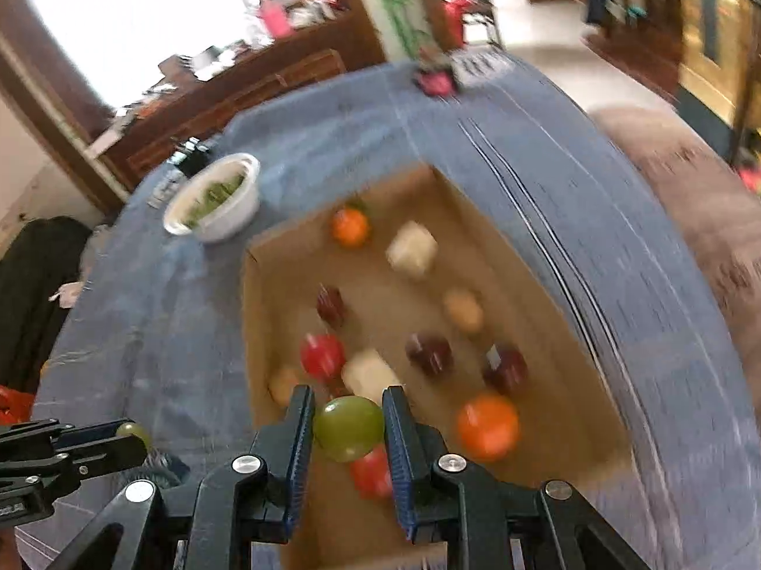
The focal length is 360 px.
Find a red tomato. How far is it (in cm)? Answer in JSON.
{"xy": [321, 351], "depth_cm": 25.4}
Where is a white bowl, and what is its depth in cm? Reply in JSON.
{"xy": [240, 207], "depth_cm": 42.4}
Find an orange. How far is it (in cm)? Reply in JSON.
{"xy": [489, 427], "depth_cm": 17.6}
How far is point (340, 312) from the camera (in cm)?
29.7
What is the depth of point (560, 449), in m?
0.176
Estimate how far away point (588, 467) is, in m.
0.161
